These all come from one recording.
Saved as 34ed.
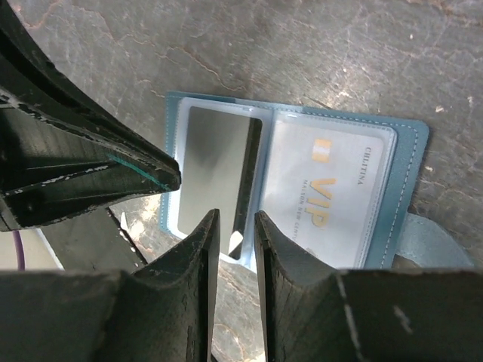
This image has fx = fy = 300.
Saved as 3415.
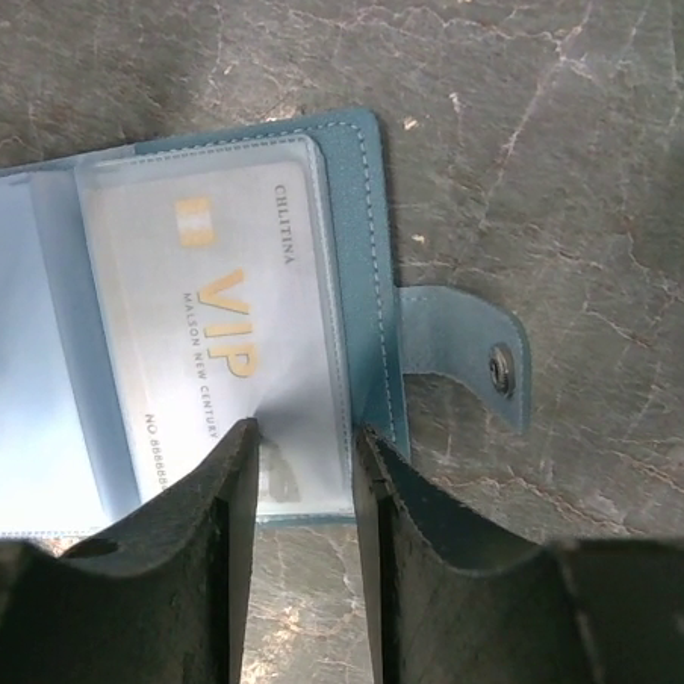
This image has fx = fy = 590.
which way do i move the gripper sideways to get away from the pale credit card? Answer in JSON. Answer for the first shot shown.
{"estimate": "left"}
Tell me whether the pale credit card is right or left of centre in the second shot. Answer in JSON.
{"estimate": "left"}
